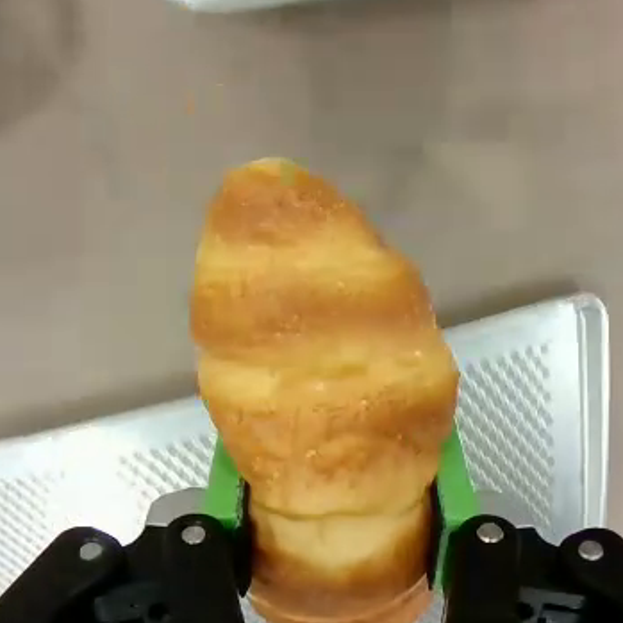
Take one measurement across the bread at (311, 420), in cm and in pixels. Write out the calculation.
Actual size ≈ 4.5 cm
Edge pixels: (217, 435), (456, 399)
Size in pixels = √((456 − 217)² + (435 − 399)²) = 242 px
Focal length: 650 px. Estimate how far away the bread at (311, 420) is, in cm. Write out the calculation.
Depth = focal length × actual size / size in pixels = 650 × 4.5 / 242 = 12.1 cm
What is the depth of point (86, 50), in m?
0.234
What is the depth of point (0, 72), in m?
0.229
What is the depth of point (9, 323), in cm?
25.8
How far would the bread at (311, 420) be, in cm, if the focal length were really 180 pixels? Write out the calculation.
Depth = focal length × actual size / size in pixels = 180 × 4.5 / 242 = 3.3 cm
